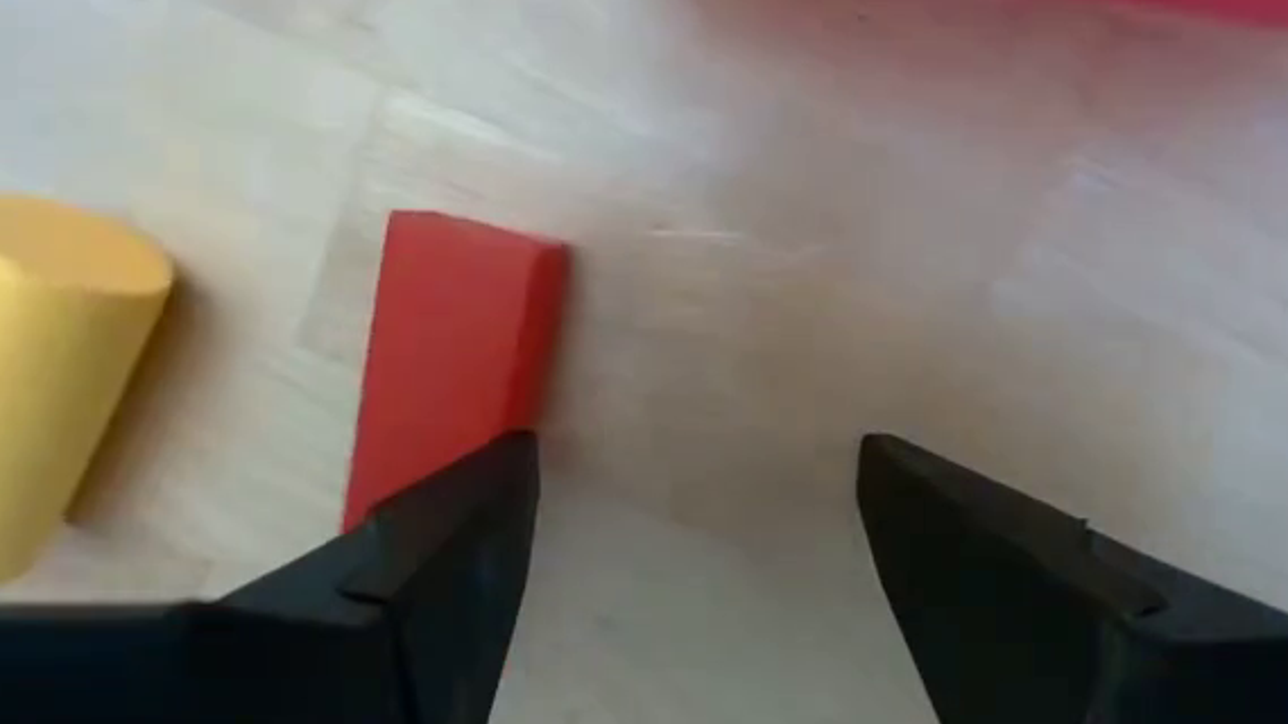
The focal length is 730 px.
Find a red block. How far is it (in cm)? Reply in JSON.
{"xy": [469, 288], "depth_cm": 11.3}
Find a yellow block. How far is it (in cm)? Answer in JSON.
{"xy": [41, 283], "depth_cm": 10.8}
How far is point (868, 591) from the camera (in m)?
0.121
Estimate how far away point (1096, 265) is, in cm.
10.9
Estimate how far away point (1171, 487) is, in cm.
11.1
